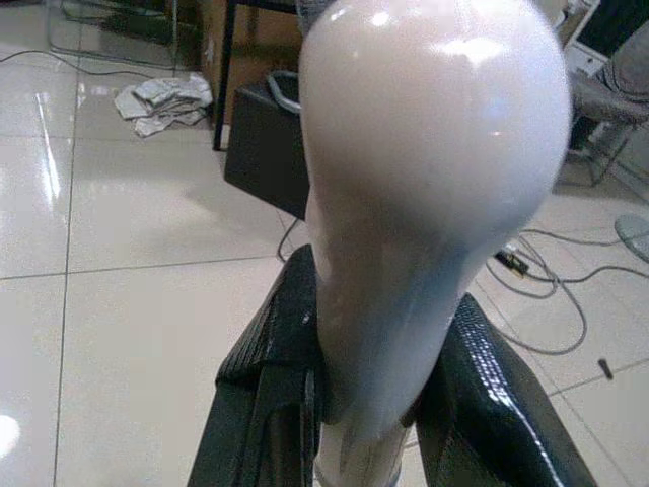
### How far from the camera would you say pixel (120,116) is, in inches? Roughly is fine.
52

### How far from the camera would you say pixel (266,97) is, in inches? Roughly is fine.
40

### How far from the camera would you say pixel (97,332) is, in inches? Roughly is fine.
32

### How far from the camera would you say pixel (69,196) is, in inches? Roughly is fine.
40

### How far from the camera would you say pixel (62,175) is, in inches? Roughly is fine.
42

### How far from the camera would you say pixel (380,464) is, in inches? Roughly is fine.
3

